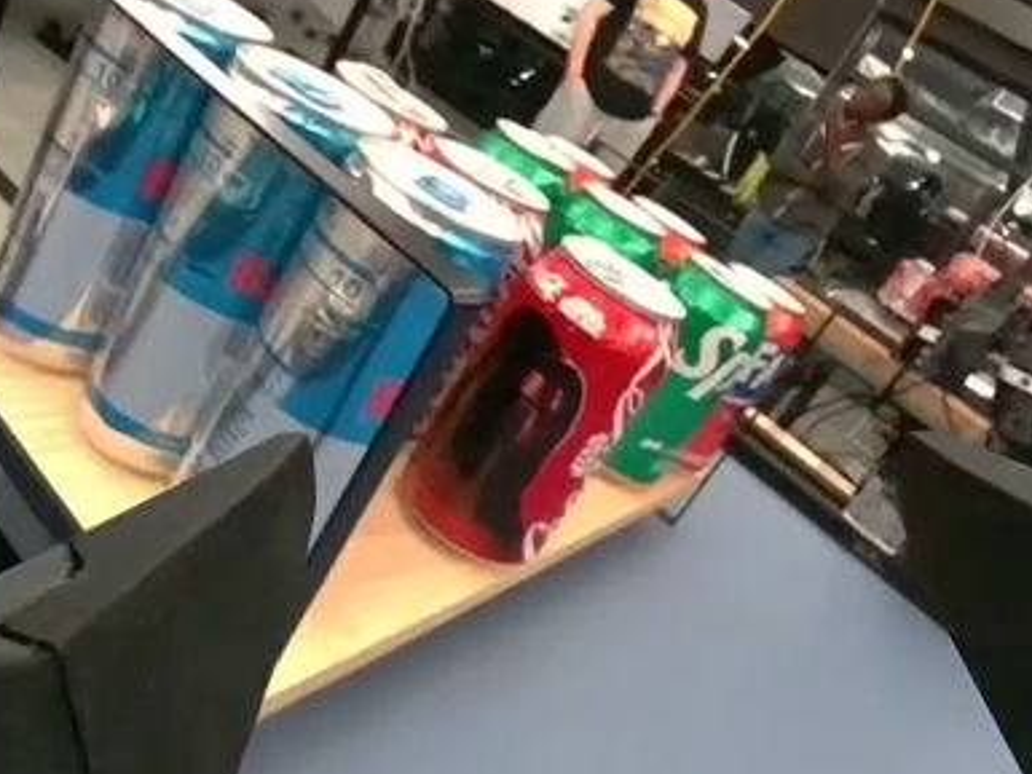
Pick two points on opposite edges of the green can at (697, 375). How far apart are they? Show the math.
Physical span ≈ 11.7 cm
Opposite edges: (663, 475), (733, 270)
Span in the image = √((733 − 663)² + (475 − 270)²) = 217 px
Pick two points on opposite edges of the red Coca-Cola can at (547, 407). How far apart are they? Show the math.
Physical span ≈ 6.0 cm
Opposite edges: (476, 360), (610, 449)
Span in the image = √((610 − 476)² + (449 − 360)²) = 161 px
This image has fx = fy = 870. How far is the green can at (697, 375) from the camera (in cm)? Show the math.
Depth = focal length × physical span / span in the image = 870 × 11.7 / 217 = 46.9 cm
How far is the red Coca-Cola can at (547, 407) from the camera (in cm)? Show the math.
Depth = focal length × physical span / span in the image = 870 × 6.0 / 161 = 32.4 cm
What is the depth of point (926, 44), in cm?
429.6
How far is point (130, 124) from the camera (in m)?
0.268
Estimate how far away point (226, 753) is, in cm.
8.4
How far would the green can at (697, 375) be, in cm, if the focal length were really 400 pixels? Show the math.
Depth = focal length × physical span / span in the image = 400 × 11.7 / 217 = 21.6 cm
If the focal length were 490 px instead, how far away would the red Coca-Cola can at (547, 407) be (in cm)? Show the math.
Depth = focal length × physical span / span in the image = 490 × 6.0 / 161 = 18.3 cm
